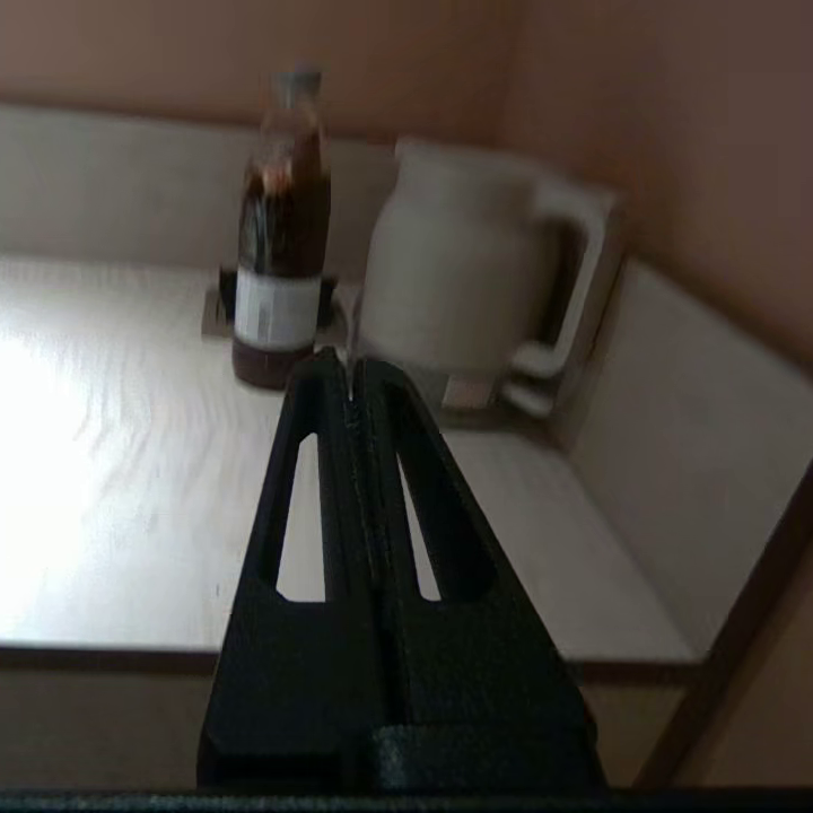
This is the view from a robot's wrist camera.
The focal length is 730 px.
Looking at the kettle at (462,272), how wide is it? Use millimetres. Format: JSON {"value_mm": 170}
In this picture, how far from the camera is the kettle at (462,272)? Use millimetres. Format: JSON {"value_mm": 482}
